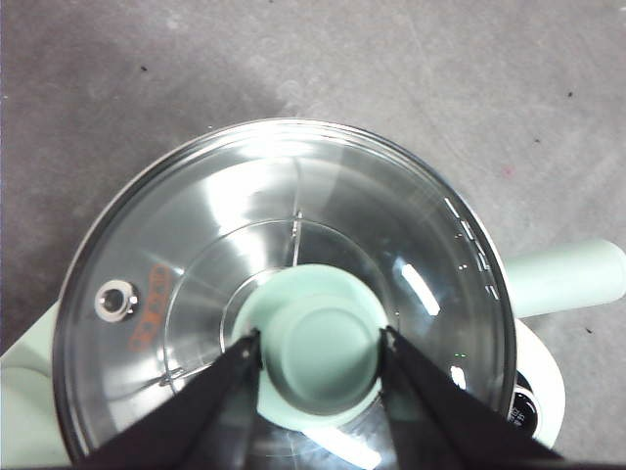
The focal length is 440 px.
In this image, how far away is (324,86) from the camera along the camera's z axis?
0.32 metres

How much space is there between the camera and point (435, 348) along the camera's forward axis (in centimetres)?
17.5

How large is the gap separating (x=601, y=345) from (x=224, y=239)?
12.03 inches

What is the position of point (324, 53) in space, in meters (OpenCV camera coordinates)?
(0.003, -0.133, 0.326)

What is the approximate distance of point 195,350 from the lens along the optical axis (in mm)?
170

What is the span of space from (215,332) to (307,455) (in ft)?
0.20

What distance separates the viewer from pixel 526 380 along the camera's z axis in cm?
24.7

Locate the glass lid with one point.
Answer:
(293, 245)

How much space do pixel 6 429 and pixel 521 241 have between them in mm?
326

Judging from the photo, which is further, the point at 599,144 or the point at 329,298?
the point at 599,144

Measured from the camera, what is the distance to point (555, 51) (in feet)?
1.18

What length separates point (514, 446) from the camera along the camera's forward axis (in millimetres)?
70

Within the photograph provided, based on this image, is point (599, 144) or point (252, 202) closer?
point (252, 202)

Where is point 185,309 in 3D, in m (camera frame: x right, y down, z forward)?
(-0.051, 0.028, 0.168)

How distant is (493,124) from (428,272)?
21.3 centimetres

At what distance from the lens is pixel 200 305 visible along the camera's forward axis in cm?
17.0

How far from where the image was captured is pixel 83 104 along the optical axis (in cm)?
29.0
